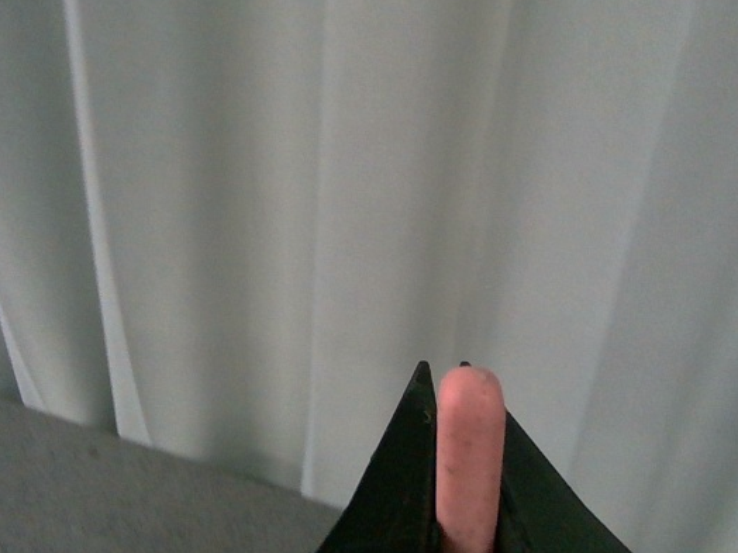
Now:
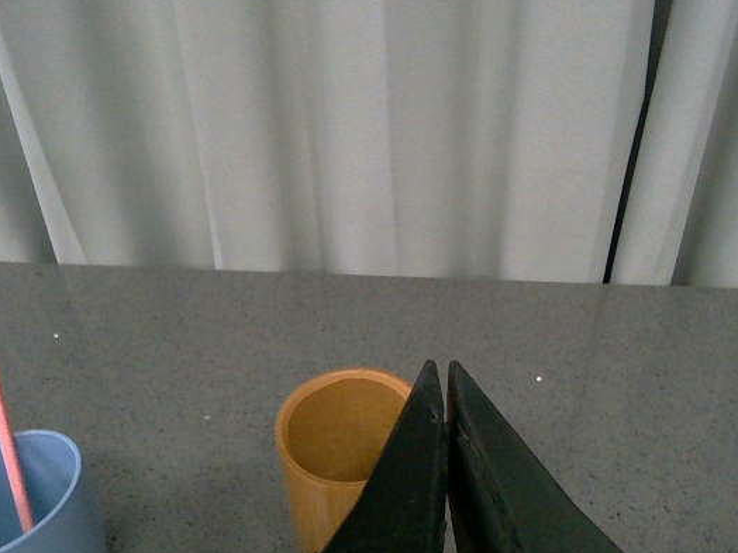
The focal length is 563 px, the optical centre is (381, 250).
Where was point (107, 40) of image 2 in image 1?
[224, 207]
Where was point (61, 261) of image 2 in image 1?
[122, 435]
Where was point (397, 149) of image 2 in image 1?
[592, 429]
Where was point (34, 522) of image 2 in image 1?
out of view
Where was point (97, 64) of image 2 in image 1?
[206, 235]
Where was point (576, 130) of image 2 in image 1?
out of view
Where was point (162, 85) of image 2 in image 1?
[281, 266]
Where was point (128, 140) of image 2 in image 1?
[227, 320]
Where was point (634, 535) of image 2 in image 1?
out of view
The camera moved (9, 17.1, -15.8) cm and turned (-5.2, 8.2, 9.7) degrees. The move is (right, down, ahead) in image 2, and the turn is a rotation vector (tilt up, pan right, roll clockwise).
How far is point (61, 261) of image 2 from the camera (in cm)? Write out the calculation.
In image 1: (122, 435)
Lens distortion: small
Without the rotation = (122, 435) rotated by (5.2, -8.2, -9.7) degrees = (60, 441)
Shift in y = 441 - 261 = 180 px
Pixels from centre = 441 - 250 = 191 px
Depth = (focal length × move down - pixels from centre × move ahead) / shift = (563 × 17.1 - 191 × (-15.8)) / 180 = (9627.3 - (-3017.8)) / 180 = 12645.1 / 180 = 70.3 cm
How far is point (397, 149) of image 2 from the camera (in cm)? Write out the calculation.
In image 1: (592, 429)
Lens distortion: small
Without the rotation = (592, 429) rotated by (5.2, -8.2, -9.7) degrees = (522, 339)
Shift in y = 339 - 149 = 190 px
Pixels from centre = 339 - 250 = 89 px
Depth = (focal length × move down - pixels from centre × move ahead) / shift = (563 × 17.1 - 89 × (-15.8)) / 190 = (9627.3 - (-1406.2)) / 190 = 11033.5 / 190 = 58.1 cm
